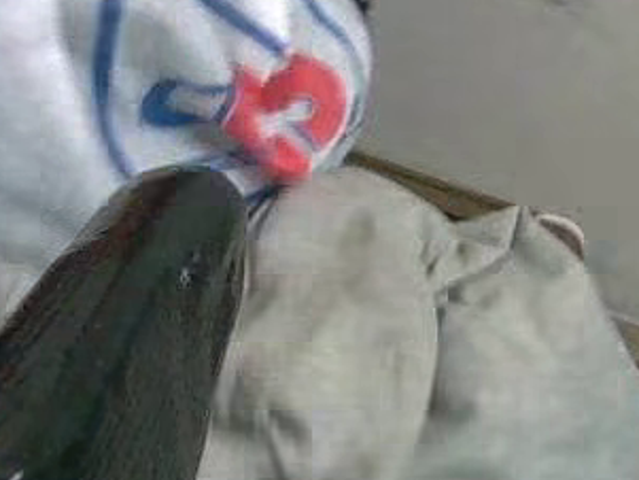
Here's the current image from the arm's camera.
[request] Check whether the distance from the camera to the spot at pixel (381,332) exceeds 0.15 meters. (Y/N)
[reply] Y
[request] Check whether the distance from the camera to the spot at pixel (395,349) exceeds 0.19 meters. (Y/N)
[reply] Y
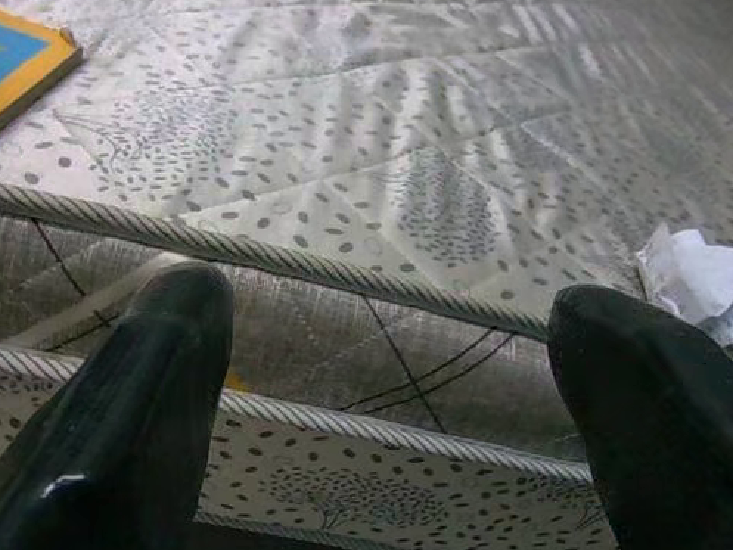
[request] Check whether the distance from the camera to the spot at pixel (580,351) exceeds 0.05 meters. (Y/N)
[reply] Y
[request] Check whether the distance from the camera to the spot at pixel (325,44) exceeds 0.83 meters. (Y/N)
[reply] N
